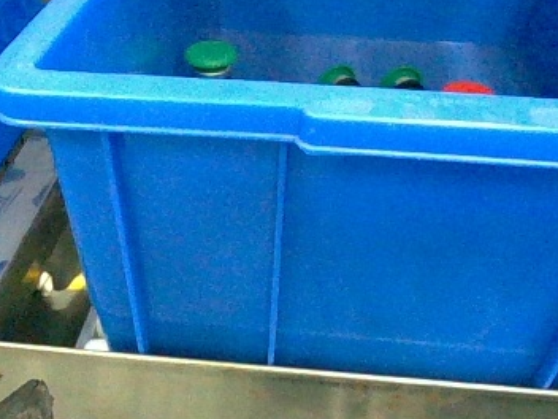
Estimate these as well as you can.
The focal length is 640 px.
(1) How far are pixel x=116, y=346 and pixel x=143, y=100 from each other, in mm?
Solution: 154 millimeters
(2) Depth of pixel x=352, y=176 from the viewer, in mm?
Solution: 239 millimeters
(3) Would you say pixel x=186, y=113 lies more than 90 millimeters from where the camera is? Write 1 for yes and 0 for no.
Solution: 1
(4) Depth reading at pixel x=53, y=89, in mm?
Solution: 221 millimeters
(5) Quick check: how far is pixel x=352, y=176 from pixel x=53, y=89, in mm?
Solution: 111 millimeters
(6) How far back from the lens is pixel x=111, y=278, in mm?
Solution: 288 millimeters
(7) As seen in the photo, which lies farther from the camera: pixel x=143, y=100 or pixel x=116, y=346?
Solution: Pixel x=116, y=346
